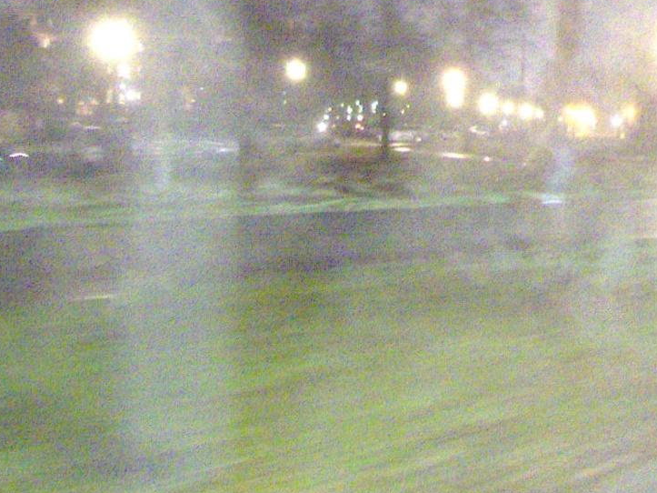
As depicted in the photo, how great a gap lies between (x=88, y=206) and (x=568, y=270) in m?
6.81

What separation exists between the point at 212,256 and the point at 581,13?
44.4 feet

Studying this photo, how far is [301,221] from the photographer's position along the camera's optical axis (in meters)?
11.9

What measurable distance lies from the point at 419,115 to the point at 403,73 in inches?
61.2

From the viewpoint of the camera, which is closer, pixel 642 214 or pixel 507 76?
pixel 642 214

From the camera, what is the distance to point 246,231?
1094cm

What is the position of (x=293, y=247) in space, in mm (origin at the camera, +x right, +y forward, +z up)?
(-347, 10007, -3)

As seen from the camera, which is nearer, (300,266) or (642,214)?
(300,266)

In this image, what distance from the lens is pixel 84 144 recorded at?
27.9m

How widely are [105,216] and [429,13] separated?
47.0ft

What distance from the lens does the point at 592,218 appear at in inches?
507

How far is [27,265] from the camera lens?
8.67 metres

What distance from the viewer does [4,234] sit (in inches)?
411

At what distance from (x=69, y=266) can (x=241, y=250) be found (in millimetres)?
1820

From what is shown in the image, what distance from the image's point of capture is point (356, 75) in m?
30.3

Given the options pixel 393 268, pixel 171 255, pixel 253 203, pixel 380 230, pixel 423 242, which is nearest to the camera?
pixel 393 268

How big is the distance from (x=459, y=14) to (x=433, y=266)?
18.4m

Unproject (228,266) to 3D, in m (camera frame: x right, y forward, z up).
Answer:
(-0.93, 8.88, -0.16)

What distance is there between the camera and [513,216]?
12877 millimetres

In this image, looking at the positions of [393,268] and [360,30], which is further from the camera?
[360,30]

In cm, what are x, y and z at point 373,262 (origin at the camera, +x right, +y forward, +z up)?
(47, 894, -14)

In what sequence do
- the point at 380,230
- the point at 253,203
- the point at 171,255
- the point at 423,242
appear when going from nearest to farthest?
the point at 171,255
the point at 423,242
the point at 380,230
the point at 253,203

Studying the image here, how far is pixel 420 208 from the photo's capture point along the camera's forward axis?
13728 millimetres
